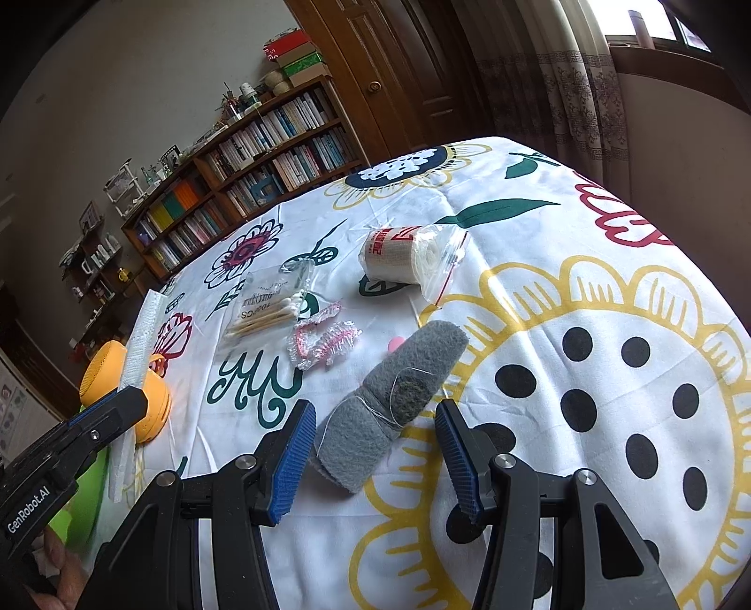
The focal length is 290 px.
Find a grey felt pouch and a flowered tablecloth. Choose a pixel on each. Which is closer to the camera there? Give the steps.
Grey felt pouch: pixel (399, 394), depth ≈ 12.2 cm
Flowered tablecloth: pixel (610, 375), depth ≈ 10.0 cm
Comparison: 10.0 < 12.2
Closer: flowered tablecloth
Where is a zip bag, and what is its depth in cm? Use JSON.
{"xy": [408, 258], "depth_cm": 16.5}
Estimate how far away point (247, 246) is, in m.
0.396
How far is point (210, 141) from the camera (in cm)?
109.8
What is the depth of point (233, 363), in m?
0.214
